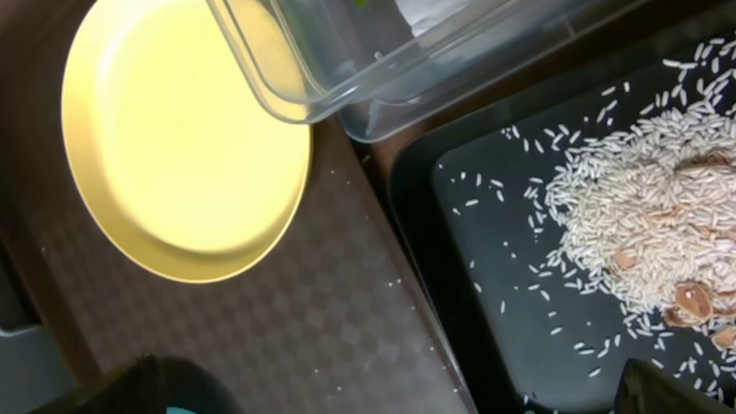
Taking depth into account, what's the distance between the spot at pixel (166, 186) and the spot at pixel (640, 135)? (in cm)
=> Around 28.0 centimetres.
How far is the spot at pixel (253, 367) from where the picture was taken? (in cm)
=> Close to 31.8 centimetres.
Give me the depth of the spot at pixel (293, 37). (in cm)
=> 25.8 centimetres.
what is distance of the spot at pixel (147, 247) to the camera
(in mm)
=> That's 322 millimetres.
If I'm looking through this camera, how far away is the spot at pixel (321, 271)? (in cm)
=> The camera is 28.6 centimetres from the spot at pixel (321, 271).
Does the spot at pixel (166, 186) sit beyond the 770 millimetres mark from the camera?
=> no
